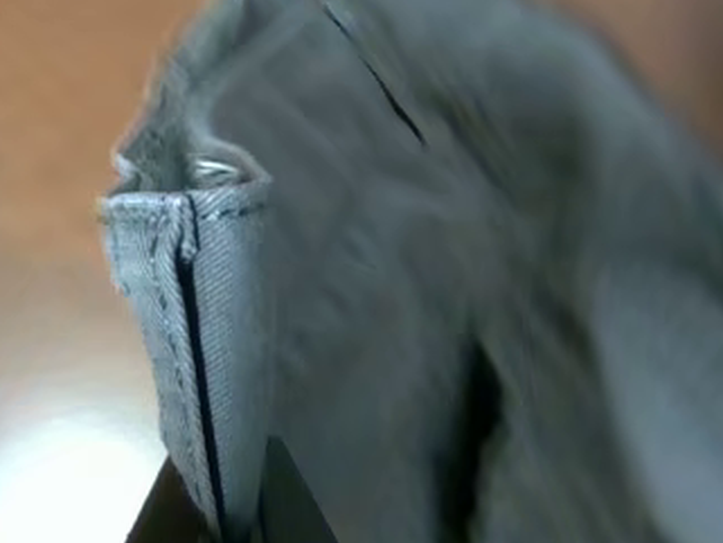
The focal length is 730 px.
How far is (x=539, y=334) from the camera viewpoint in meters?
0.268

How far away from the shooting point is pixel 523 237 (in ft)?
0.891

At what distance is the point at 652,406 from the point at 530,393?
0.124ft

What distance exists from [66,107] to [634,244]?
21.5cm

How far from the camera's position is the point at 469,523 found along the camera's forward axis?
0.262 metres

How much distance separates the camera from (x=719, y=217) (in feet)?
0.889

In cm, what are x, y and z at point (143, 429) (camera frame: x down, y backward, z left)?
(5.8, -26.0, 8.0)

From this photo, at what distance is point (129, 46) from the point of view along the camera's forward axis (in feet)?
0.906

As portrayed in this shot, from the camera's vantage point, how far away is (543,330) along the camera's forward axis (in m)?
0.268

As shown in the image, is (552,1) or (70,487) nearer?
(70,487)

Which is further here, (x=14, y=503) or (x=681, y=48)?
(x=681, y=48)

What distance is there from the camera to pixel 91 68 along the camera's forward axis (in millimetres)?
275

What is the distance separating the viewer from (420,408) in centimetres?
26.5

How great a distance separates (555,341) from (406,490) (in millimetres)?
72

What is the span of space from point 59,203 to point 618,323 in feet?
0.675

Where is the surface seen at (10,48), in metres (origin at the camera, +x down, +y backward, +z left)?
(-0.092, -0.276, 0.144)

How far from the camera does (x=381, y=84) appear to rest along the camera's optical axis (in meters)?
0.275

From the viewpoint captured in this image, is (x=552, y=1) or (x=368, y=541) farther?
(x=552, y=1)

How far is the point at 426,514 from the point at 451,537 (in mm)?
11

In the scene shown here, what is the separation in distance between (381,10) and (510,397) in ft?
0.486

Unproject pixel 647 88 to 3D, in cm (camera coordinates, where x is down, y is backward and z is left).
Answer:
(-6.5, -27.7, -9.9)
